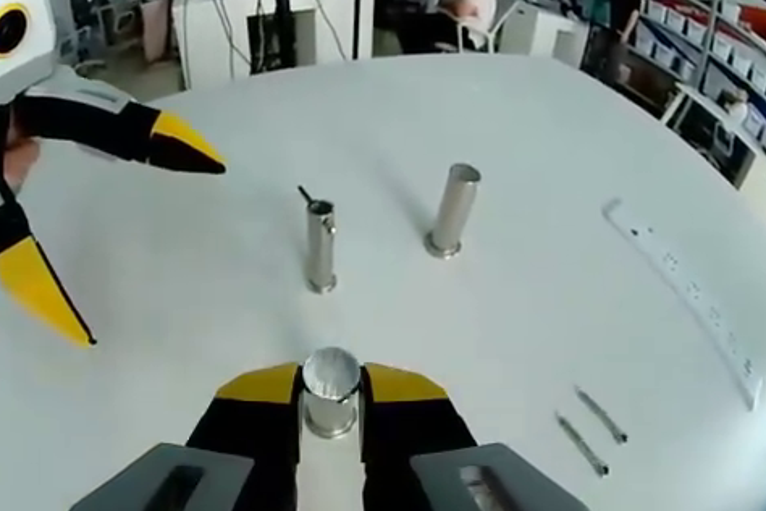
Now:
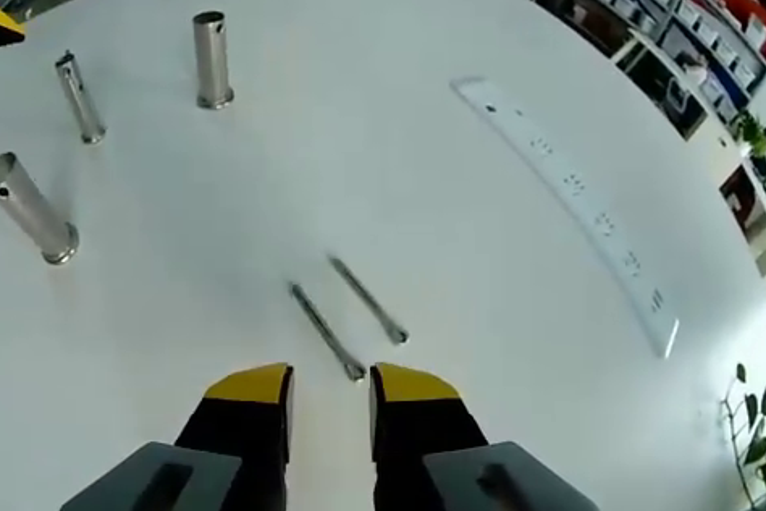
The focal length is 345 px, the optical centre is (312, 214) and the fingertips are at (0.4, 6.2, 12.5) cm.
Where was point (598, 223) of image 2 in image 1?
[689, 290]
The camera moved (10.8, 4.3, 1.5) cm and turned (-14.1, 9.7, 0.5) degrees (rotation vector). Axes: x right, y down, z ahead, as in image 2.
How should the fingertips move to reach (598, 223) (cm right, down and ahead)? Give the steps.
In image 1: (689, 290)
Lens distortion: too large to triangulate
Depth by eye: about 20.3 cm
Right of the camera: about 22.6 cm
Down from the camera: about 0.7 cm
From the fingertips = (right, down, depth) - fingertips = (22.6, 0.7, 20.3) - (0.4, 6.2, 12.5) = (22.2, -5.5, 7.8) cm
If I closed now, would that point be between the fingertips? no
